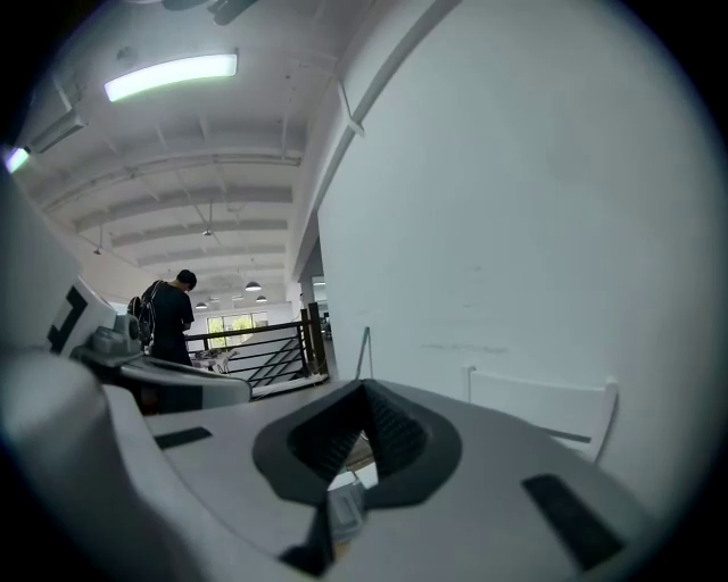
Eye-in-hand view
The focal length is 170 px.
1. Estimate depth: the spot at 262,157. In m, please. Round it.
about 1.8 meters
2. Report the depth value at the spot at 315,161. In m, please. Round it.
about 1.4 meters
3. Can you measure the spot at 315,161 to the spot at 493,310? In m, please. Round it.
about 1.9 meters
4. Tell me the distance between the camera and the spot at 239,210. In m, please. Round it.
about 2.8 meters
